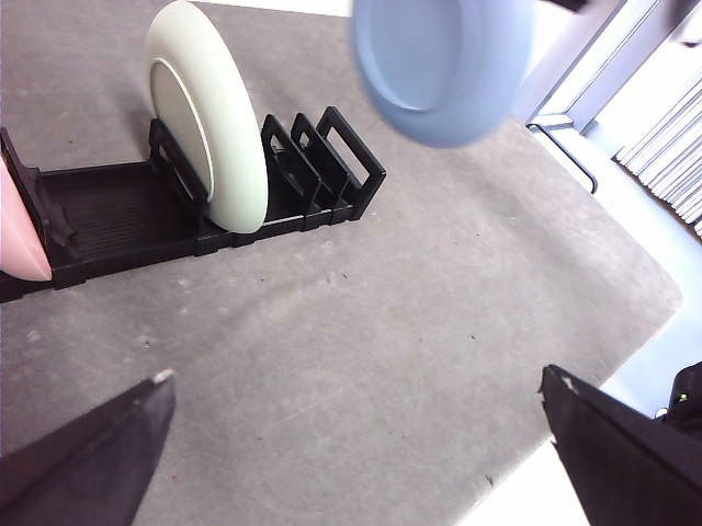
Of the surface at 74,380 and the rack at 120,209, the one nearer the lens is the surface at 74,380.
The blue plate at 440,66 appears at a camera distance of 34.7 centimeters.
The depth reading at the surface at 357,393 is 46.3 centimeters.
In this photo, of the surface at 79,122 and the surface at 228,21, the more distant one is the surface at 228,21.
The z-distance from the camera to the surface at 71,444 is 8.8 centimeters.
